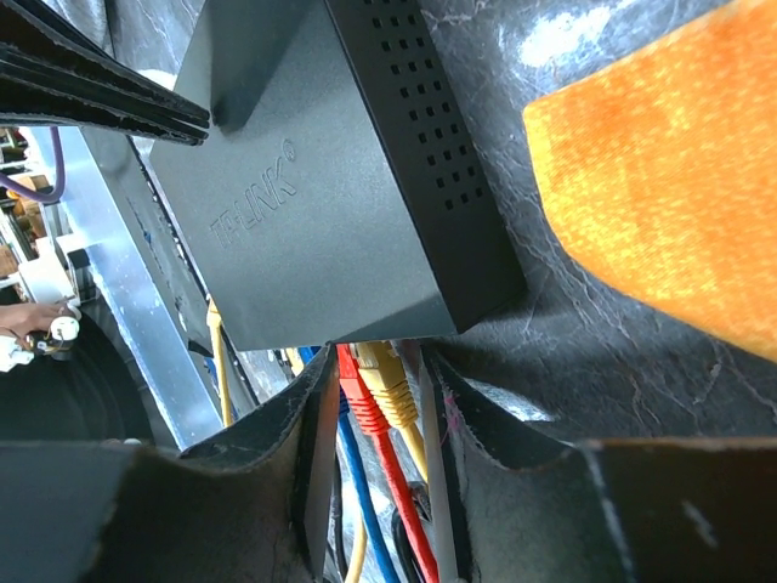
fingertip-to-yellow plug at (381, 371) distance ... 0.4 cm
